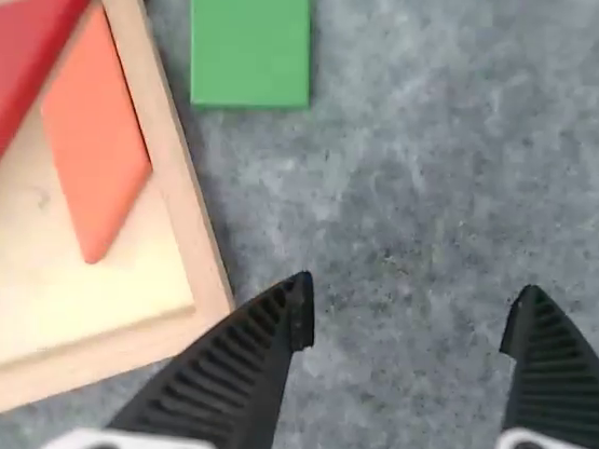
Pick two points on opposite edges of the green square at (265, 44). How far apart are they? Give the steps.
True size: about 3.6 cm
Endpoints: (190, 44), (311, 44)
Size in the image = 311 - 190 = 121 px
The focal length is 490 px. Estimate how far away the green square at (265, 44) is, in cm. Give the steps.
Depth = focal length * true size / size in the image = 490 * 3.6 / 121 = 14.6 cm
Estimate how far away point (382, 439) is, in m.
0.154
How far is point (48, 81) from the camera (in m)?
0.147
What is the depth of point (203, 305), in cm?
14.5
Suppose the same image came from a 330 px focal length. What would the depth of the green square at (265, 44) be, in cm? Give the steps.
Depth = focal length * true size / size in the image = 330 * 3.6 / 121 = 9.8 cm
